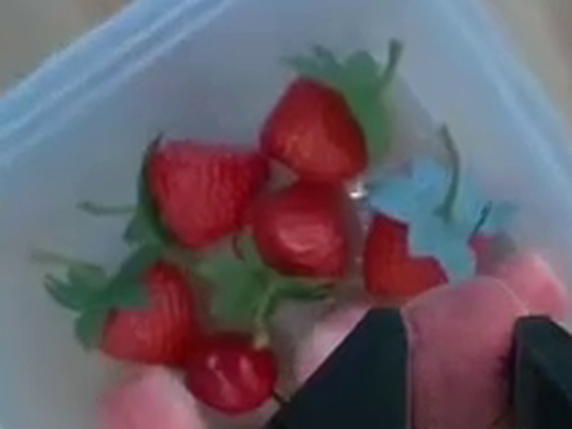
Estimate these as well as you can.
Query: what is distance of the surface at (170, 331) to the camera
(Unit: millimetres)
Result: 254 mm
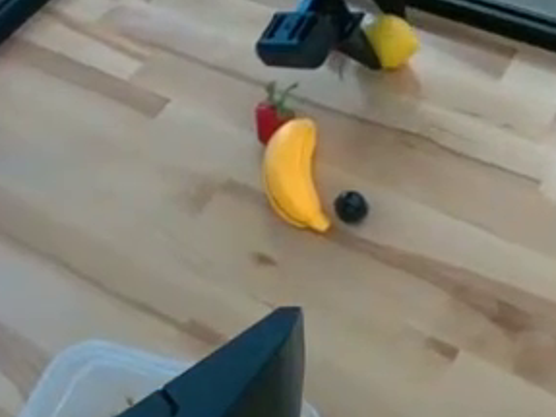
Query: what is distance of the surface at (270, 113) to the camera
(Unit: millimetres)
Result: 503 mm
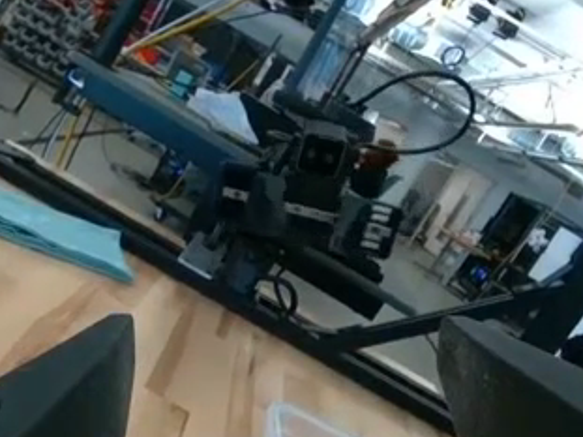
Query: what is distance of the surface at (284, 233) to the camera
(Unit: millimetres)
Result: 584 mm
